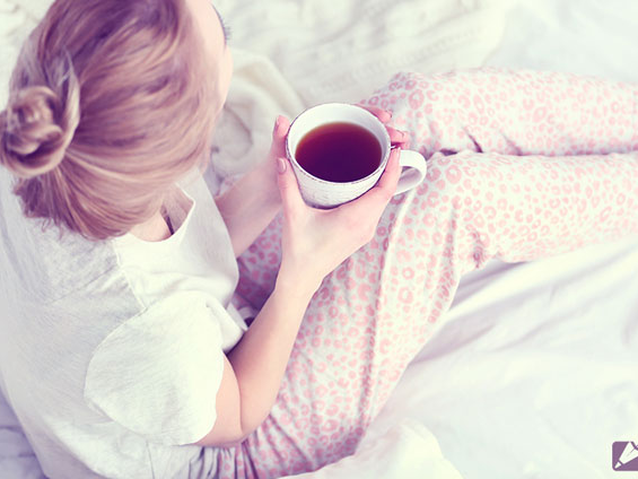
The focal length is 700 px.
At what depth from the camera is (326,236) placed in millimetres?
712

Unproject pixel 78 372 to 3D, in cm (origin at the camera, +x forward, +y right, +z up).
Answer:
(63, -22, -12)

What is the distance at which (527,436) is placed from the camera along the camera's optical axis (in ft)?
2.81

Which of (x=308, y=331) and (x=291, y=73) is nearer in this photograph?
(x=308, y=331)

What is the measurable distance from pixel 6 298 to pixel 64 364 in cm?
9

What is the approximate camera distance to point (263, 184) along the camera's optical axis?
0.87m

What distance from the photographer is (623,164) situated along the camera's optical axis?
91 centimetres

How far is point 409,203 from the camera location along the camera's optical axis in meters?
0.81

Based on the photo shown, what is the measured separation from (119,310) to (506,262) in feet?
1.89

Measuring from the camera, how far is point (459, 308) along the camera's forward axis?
978mm

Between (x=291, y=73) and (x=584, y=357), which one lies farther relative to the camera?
(x=291, y=73)

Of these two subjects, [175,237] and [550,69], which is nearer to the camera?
[175,237]

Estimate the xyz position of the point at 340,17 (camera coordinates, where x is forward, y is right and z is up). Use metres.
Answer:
(1.18, 0.04, 0.37)

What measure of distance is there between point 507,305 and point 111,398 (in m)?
0.57

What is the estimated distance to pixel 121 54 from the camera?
0.49 m

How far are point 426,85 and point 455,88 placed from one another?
0.04 m

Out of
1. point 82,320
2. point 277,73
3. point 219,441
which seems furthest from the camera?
point 277,73

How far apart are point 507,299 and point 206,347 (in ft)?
1.66

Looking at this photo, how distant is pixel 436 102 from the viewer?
89 cm

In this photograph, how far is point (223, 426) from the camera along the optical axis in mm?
719

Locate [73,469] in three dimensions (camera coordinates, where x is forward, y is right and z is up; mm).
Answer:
(818, -286, -268)

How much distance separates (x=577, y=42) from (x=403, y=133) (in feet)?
1.90

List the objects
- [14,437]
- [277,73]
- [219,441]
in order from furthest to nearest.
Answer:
[277,73] → [14,437] → [219,441]
